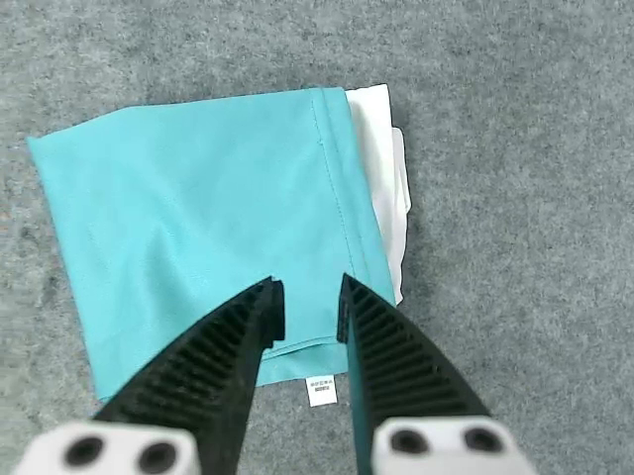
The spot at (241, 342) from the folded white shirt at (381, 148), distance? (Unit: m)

0.169 m

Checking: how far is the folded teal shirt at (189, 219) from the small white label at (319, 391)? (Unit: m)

0.107 m

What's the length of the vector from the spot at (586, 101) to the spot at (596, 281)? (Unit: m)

0.118 m

